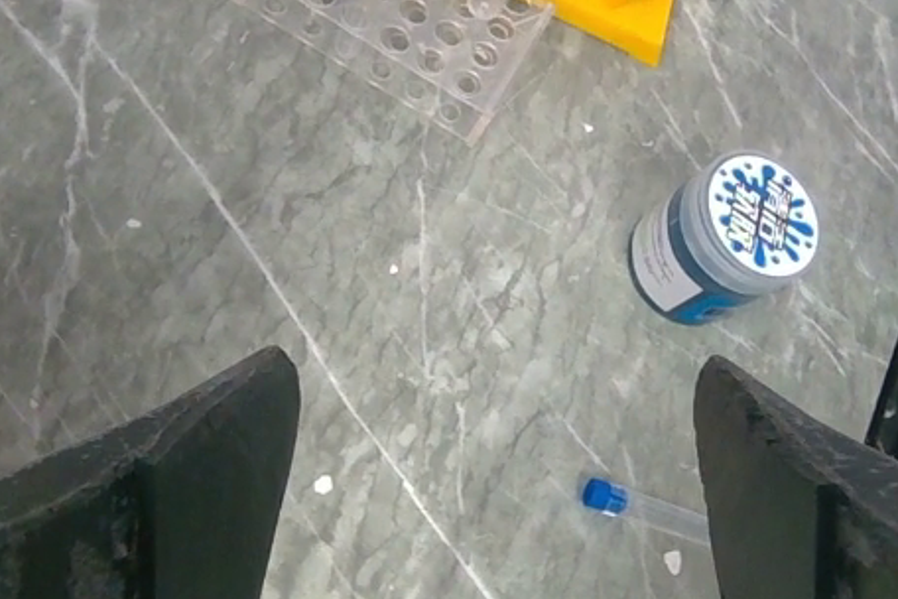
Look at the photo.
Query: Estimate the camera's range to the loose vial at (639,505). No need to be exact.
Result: ~0.38 m
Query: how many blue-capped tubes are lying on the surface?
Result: Just one
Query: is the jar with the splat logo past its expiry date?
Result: Can't tell from the photo
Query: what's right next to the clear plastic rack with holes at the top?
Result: A yellow object, partly out of frame
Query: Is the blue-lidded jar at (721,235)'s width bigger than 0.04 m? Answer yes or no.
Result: Yes
